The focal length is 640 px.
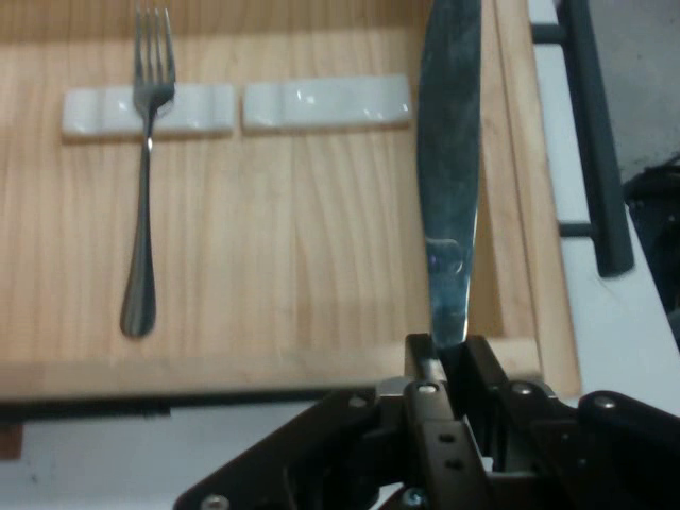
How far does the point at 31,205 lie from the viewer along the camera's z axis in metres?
0.431

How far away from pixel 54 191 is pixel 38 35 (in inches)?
4.93

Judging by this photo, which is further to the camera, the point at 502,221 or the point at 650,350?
the point at 650,350

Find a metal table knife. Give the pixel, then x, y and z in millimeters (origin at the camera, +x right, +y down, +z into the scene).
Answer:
(448, 159), at (30, -26, 176)

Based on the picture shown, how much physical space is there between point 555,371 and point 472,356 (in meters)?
0.155

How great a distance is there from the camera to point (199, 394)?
0.300 metres

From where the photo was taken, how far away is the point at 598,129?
393 mm

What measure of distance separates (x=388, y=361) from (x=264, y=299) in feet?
0.442

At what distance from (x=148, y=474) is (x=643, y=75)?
1.288m

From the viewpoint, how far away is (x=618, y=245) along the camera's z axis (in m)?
0.374

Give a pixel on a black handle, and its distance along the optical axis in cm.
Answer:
(591,128), 39.3 cm

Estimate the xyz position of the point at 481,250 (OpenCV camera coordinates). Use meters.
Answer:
(0.073, -0.002, 0.332)

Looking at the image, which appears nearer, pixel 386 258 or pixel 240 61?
pixel 386 258

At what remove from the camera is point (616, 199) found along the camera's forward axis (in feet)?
1.255

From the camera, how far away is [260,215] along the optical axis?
426mm

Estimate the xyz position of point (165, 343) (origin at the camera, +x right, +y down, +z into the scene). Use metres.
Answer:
(-0.109, 0.056, 0.402)

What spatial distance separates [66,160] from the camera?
44.0 cm

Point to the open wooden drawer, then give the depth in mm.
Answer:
(319,266), 415 mm

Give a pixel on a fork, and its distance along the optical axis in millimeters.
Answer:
(146,170), 433 millimeters

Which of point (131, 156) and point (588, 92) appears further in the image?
point (131, 156)

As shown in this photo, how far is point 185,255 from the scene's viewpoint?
418mm
